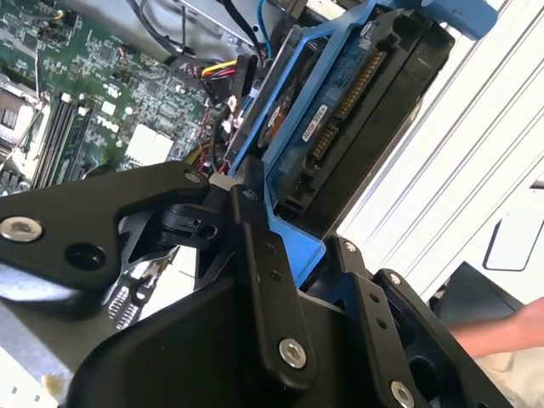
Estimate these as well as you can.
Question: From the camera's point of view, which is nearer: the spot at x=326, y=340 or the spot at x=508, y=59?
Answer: spot at x=326, y=340

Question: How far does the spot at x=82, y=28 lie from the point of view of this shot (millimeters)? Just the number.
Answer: 350

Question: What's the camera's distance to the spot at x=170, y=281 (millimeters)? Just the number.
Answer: 296

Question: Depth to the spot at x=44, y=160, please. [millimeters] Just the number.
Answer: 396

